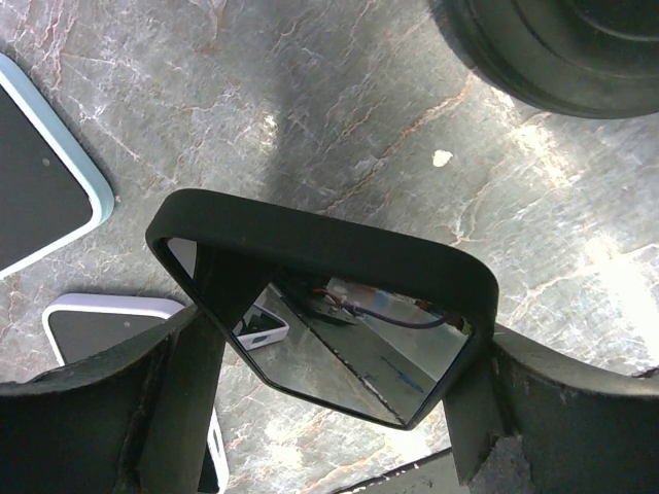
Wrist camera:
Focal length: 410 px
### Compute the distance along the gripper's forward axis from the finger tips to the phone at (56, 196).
38 millimetres

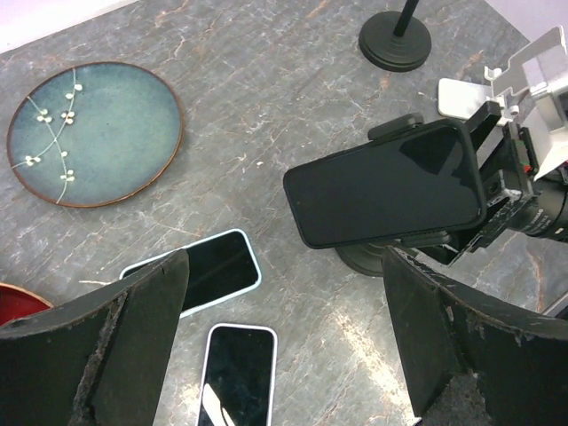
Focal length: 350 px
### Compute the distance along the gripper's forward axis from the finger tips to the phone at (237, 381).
15 millimetres

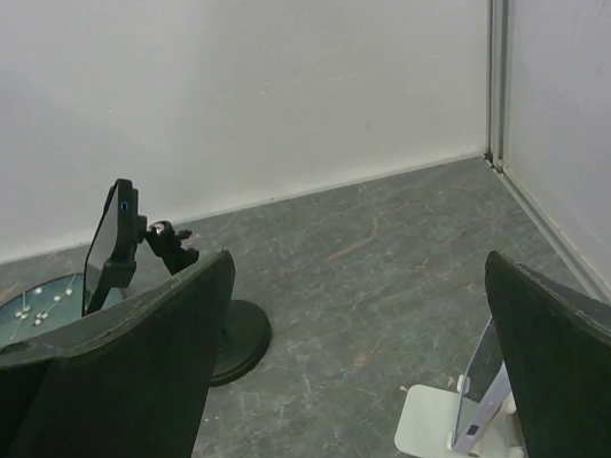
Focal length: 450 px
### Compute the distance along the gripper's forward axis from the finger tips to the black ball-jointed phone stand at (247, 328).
144 millimetres

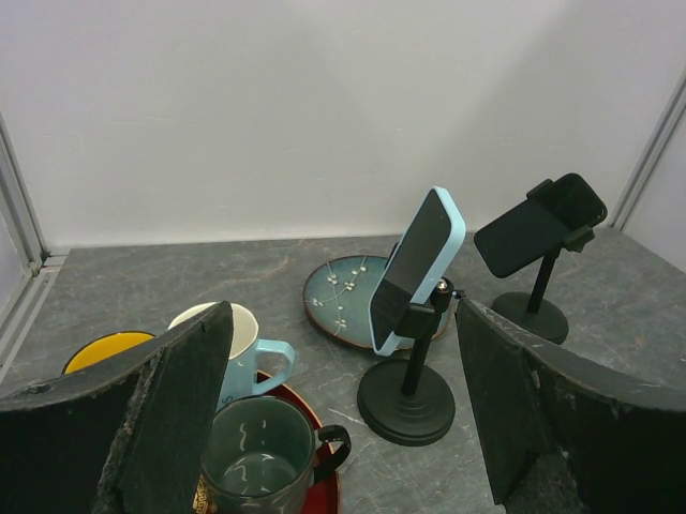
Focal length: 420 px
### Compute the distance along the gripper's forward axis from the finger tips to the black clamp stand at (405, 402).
93 millimetres

